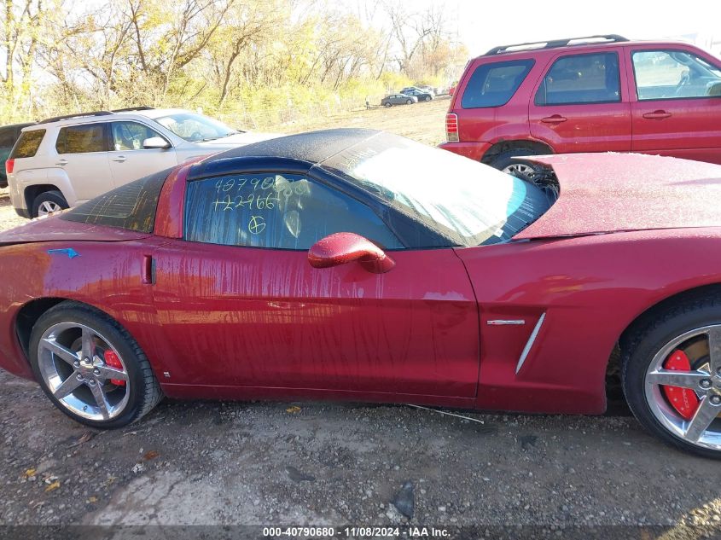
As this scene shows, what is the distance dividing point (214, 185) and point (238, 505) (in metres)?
1.48

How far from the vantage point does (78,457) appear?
262cm

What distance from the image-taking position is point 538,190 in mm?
3039

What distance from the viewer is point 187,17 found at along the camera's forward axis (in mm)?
22953

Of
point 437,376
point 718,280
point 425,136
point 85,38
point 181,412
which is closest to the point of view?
point 718,280

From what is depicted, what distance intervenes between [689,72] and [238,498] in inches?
215

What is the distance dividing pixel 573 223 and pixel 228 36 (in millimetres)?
26769

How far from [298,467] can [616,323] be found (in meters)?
1.50

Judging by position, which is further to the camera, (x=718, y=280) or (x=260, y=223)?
(x=260, y=223)

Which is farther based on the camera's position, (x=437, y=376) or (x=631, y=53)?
(x=631, y=53)

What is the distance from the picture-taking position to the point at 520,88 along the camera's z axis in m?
5.48

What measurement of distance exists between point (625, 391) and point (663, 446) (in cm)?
34

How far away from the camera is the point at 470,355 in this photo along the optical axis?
7.07 feet

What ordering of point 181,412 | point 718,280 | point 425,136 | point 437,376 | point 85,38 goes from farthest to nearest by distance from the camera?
1. point 85,38
2. point 425,136
3. point 181,412
4. point 437,376
5. point 718,280

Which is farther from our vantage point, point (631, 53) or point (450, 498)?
point (631, 53)

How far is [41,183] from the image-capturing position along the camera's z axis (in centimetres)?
787

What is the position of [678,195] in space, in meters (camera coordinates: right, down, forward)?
(1.47, -0.34, 2.37)

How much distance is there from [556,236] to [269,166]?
4.44ft

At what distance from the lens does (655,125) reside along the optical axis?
200 inches

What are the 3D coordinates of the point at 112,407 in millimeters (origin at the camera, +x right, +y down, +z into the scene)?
(-1339, 741, 2773)

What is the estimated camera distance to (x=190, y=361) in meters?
2.55

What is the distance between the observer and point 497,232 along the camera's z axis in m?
2.30

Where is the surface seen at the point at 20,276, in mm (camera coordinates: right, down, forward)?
(-1822, 37, 2760)
